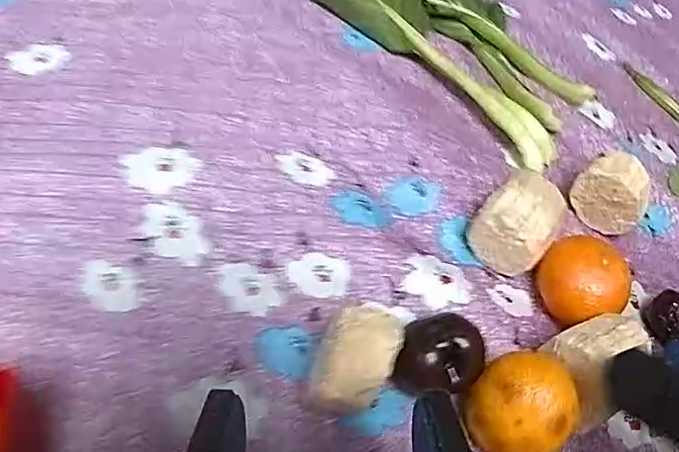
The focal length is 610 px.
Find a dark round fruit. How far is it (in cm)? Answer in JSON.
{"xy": [443, 347], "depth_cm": 16.9}
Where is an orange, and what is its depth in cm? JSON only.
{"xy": [521, 409], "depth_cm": 15.7}
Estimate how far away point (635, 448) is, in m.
0.185
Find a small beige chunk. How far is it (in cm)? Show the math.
Location: (516, 226)
Edges: (488, 198), (546, 248)
Apparent size = √((546 - 488)² + (248 - 198)²) = 77 px
Real size ≈ 2.7 cm
Distance = focal length · real size / apparent size = 610 · 2.7 / 77 = 21.4 cm
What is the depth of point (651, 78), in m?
0.347
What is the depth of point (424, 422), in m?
0.108
